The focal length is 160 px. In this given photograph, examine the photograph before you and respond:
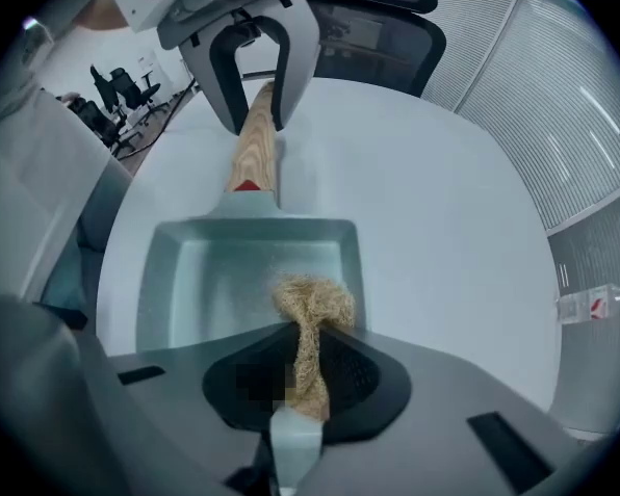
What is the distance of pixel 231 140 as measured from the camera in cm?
17.5

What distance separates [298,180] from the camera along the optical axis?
0.15 meters

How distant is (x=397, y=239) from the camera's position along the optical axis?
0.13 m

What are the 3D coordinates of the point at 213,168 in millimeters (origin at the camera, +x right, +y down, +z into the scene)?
(-114, -94, 160)

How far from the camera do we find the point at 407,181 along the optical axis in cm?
15.9

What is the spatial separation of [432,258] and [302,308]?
128mm

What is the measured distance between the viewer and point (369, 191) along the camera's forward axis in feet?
0.50

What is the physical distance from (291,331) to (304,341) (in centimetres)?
1.4

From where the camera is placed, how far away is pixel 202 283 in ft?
0.37

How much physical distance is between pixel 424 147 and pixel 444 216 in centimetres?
12.9

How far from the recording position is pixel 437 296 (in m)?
0.12

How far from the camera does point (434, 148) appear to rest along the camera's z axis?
7.42 inches

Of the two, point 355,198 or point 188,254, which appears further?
point 355,198

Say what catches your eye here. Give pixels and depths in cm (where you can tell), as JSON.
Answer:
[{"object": "pale blue-grey rectangular pan", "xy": [203, 273], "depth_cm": 11.6}, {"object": "tan fibre scrubber", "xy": [312, 309], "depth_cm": 10.5}, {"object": "small bottle", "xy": [591, 305]}]

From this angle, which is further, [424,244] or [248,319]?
[424,244]

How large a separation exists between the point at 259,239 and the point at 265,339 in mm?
75

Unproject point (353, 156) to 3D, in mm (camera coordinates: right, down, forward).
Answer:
(50, -108, 168)

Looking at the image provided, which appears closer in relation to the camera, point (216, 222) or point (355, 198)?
point (216, 222)
